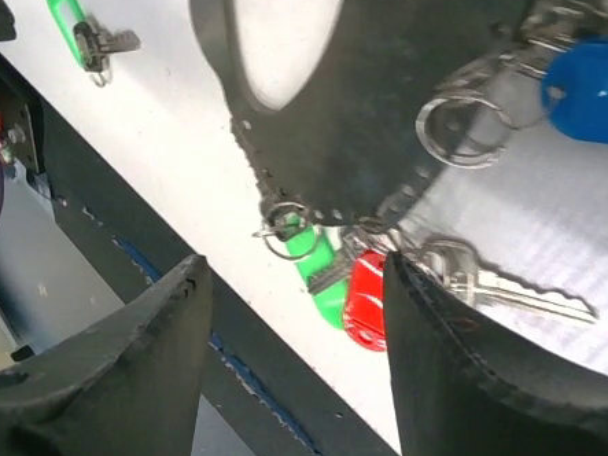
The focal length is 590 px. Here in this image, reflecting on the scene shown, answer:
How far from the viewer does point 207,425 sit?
41.3 centimetres

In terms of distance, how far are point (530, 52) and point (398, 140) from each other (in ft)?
0.155

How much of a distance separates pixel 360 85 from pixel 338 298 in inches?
3.53

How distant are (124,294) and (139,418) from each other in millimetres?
348

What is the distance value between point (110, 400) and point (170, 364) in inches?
1.21

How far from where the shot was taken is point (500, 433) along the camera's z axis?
2.47 inches

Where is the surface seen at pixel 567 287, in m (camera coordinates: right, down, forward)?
(0.071, 0.016, 0.160)

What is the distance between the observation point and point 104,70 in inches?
11.38

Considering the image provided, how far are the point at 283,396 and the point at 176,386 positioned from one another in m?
0.215

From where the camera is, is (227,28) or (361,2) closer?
(361,2)

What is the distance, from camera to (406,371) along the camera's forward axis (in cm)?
11.4

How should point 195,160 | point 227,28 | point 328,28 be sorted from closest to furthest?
point 328,28
point 227,28
point 195,160

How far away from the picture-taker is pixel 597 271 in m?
0.151

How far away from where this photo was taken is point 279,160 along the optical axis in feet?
0.721

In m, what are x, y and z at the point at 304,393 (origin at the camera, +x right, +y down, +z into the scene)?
(0.000, 0.081, 0.296)

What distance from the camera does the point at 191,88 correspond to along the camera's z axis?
0.803ft

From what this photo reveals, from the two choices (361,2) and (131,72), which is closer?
(361,2)

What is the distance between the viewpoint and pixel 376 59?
0.166 meters

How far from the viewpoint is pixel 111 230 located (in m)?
0.381

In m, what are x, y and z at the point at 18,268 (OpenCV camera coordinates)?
(-0.297, 0.042, 0.616)

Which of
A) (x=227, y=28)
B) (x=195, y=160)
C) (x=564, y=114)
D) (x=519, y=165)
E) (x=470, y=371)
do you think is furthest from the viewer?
(x=195, y=160)

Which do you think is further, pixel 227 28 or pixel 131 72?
pixel 131 72

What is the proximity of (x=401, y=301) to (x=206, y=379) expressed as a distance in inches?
11.01
